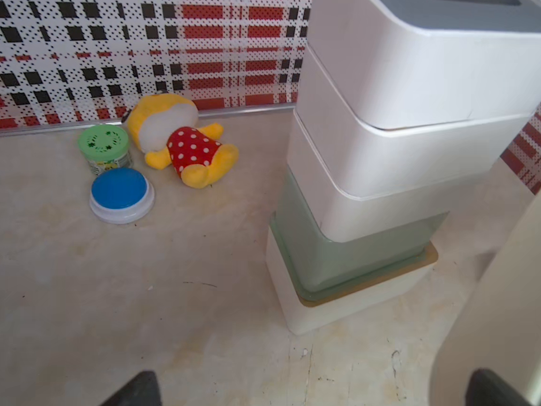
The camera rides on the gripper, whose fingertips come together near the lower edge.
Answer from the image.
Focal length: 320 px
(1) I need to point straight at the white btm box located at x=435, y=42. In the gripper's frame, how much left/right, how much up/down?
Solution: right 66 mm / up 85 mm
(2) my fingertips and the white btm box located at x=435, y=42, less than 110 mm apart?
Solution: no
